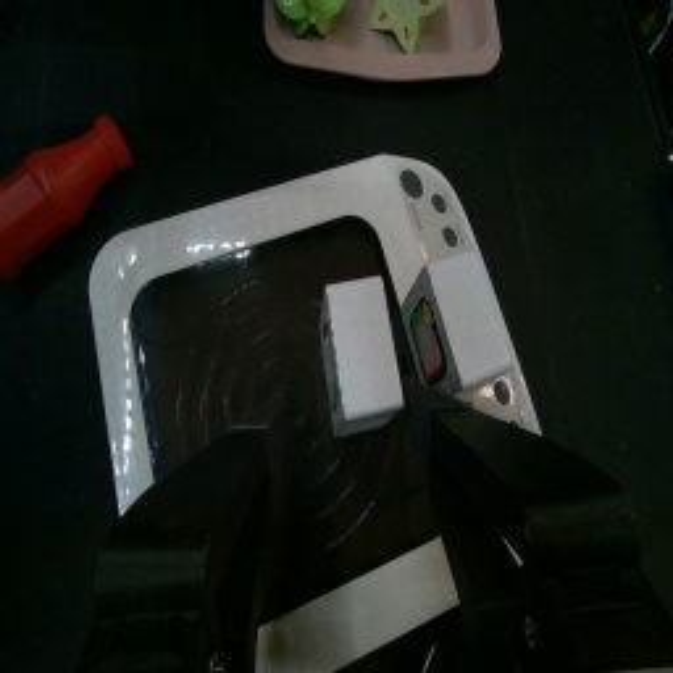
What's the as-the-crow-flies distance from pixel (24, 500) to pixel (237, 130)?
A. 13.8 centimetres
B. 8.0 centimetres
A
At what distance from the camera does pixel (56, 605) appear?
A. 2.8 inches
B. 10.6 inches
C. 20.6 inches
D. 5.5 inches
D
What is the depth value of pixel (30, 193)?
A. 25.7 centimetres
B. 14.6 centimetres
B
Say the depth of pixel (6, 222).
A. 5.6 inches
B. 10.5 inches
A
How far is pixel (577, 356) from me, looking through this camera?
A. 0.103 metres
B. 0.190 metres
B
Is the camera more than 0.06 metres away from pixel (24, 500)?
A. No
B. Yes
B
